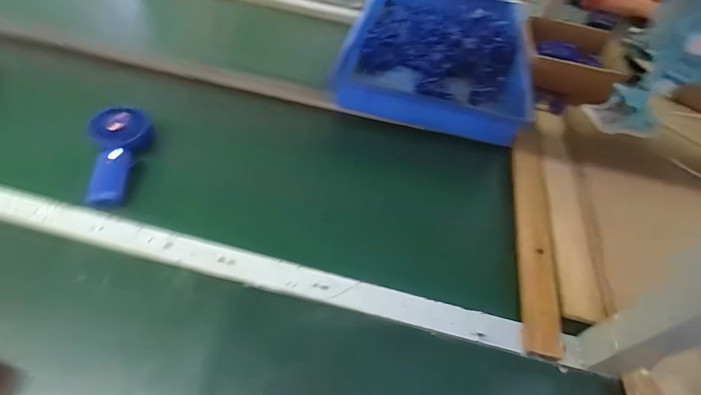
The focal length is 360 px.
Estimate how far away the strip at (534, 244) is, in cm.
54.3
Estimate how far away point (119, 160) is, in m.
0.547
